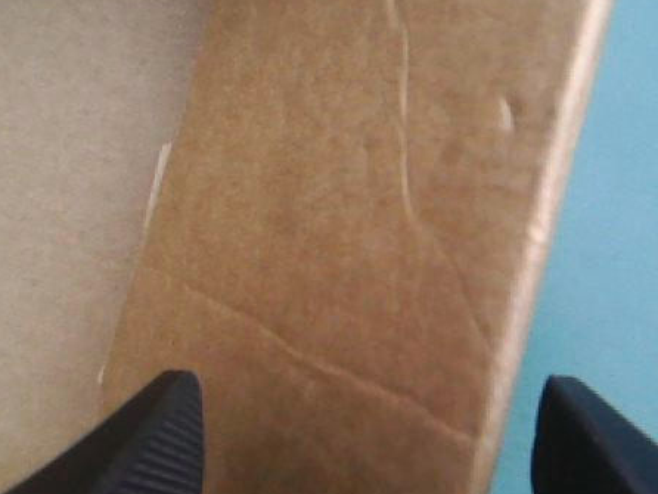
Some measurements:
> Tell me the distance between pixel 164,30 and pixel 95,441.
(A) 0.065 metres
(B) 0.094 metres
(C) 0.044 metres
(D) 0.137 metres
(D)
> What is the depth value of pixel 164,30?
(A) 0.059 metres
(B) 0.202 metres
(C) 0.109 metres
(B)
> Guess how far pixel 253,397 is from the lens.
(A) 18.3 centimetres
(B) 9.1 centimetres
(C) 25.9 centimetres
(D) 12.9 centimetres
(D)
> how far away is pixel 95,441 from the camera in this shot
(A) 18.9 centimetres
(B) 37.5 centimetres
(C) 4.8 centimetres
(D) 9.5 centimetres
(D)
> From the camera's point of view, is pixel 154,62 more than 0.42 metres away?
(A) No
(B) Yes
(A)
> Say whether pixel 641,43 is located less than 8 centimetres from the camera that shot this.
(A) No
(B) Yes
(A)
